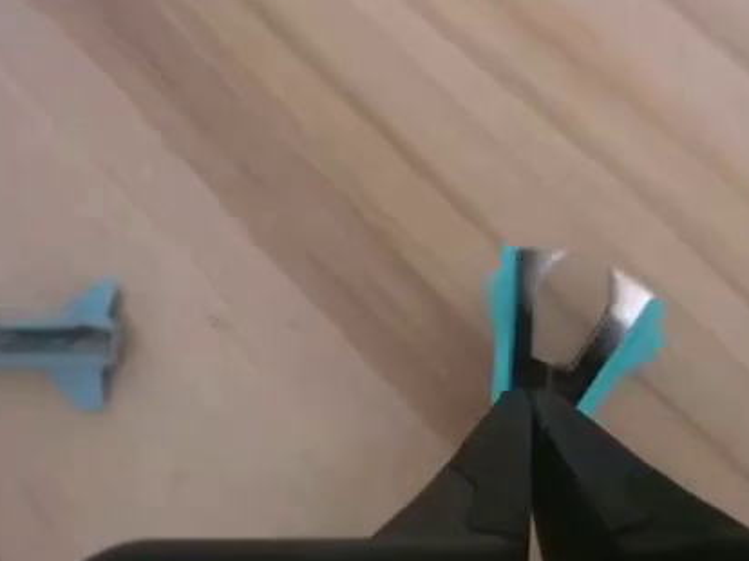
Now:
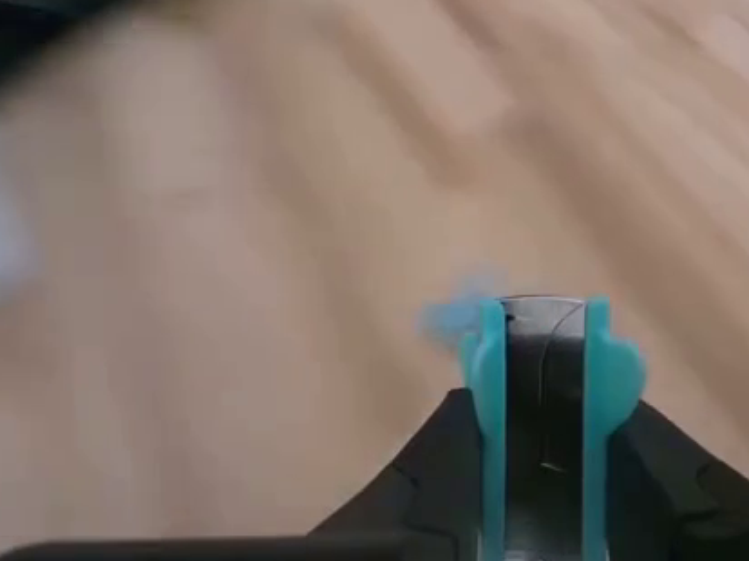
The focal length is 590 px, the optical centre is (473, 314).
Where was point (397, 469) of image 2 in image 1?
on the gripper
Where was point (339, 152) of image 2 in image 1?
out of view
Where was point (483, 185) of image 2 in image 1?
[12, 86]
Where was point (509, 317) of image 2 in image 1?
moved
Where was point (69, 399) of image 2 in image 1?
out of view
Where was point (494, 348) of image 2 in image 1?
moved
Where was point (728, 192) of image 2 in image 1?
[393, 59]
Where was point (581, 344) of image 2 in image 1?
moved
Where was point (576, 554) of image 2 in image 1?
moved
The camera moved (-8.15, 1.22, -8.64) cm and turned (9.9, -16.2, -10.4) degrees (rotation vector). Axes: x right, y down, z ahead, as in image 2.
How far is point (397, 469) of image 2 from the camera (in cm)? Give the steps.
Match in image 1: it moves with the camera, so can't triangulate
Depth ≈ 7.3 cm
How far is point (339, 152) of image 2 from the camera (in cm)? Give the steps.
Match in image 1: out of view, so can't triangulate
Depth ≈ 35.0 cm
